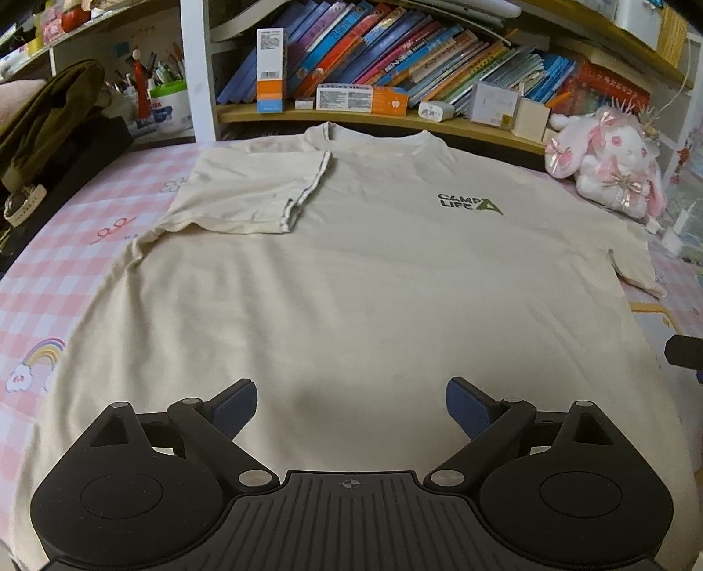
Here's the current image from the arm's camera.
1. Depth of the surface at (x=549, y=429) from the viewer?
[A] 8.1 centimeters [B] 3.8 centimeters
A
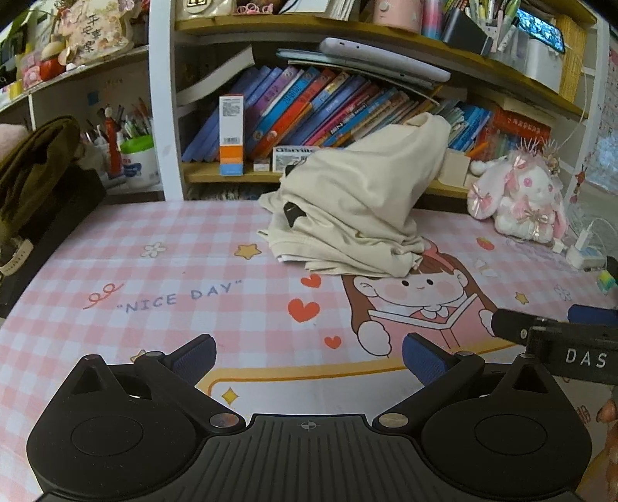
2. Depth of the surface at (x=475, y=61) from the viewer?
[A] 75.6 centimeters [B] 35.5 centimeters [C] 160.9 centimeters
B
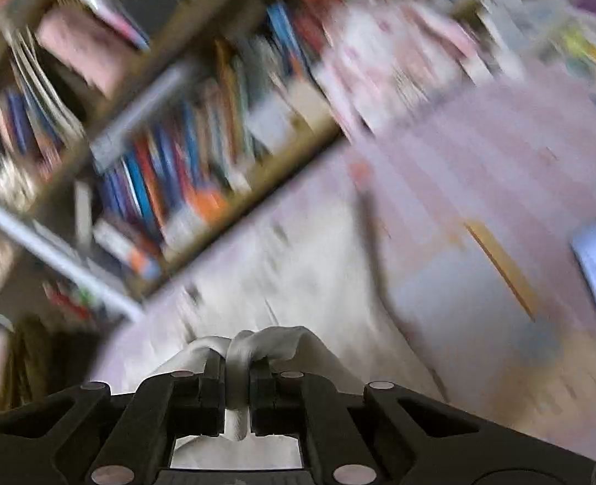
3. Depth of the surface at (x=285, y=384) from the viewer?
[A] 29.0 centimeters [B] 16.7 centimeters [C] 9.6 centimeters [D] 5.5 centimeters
C
